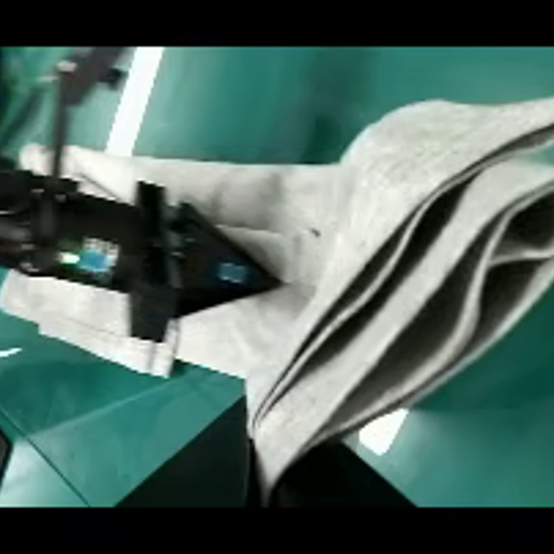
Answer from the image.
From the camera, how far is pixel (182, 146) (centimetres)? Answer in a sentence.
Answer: I'd say 48.3 cm.
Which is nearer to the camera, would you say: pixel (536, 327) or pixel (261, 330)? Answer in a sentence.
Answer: Pretty sure it's pixel (536, 327).
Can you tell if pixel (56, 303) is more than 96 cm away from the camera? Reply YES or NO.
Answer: NO
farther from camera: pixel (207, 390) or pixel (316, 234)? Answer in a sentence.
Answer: My answer is pixel (207, 390).
